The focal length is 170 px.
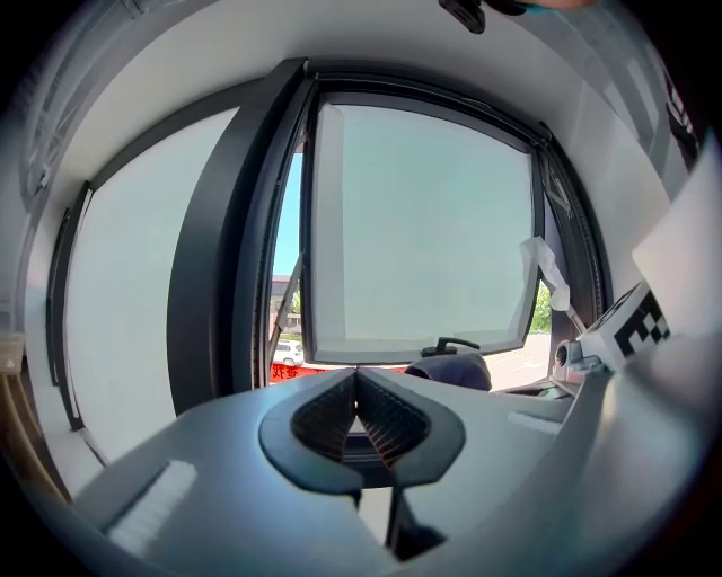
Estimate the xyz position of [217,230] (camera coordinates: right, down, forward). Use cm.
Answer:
(-15.4, -6.1, 15.0)

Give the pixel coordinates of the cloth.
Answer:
[455,369]

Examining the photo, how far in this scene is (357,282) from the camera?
46.0 centimetres

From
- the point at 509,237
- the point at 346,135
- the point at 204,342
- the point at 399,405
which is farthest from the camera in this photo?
the point at 509,237

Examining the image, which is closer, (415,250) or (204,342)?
(204,342)

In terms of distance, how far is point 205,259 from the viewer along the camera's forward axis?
5.74 inches

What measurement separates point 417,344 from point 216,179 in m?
0.597

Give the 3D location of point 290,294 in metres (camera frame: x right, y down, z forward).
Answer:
(-0.133, 0.017, 0.321)

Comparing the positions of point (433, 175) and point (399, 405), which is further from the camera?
point (433, 175)

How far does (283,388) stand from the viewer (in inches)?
2.94

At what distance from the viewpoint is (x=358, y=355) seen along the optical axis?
1.599 ft

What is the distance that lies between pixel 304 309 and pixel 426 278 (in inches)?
13.92

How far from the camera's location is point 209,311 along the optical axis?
0.141m

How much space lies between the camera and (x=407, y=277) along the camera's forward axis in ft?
1.527

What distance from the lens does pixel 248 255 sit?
17.8 cm

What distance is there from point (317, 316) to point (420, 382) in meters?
0.417

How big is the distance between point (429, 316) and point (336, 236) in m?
0.355

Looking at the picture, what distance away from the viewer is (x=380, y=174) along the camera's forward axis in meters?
0.410
